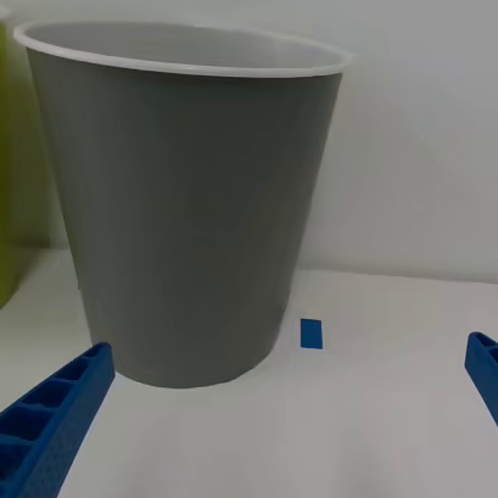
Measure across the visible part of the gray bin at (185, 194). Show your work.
True span ≈ 28.3 cm
Opposite edges: (157, 385), (182, 26)
Span in pixels = √((182 − 157)² + (385 − 26)²) = 360 px
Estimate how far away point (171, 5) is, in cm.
38.3
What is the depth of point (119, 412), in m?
0.32
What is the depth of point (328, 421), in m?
0.33
